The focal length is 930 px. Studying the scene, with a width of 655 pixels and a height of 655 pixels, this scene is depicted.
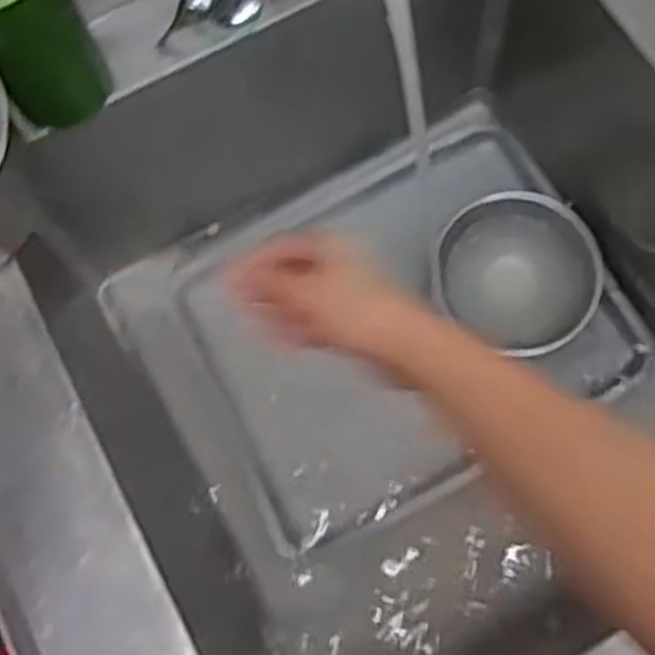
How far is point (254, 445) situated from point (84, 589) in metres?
0.354

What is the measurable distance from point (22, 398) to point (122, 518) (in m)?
0.109

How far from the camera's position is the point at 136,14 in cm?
74.3

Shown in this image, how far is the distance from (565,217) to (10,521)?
23.86 inches

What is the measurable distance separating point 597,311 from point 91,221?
0.535 metres

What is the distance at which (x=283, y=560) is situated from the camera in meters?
0.947

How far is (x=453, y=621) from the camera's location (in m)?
0.879

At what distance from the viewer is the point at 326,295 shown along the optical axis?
22.56 inches

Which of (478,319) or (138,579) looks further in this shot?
(478,319)

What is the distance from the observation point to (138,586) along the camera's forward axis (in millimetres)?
645

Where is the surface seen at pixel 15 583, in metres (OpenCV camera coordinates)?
(-0.202, 0.162, 0.637)

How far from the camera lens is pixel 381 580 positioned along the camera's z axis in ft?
3.034

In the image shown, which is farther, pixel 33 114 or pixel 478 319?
pixel 478 319

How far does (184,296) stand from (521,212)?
36.9 centimetres

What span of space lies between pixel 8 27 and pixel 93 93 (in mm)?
113

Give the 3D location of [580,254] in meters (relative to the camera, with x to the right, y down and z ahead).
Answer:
(0.266, -0.079, 0.971)

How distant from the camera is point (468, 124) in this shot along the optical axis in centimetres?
104.8

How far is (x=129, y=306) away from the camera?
1011 millimetres

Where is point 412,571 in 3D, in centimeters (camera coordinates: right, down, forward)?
(8.0, 22.4, 91.2)

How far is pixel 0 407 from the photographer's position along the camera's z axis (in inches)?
26.14
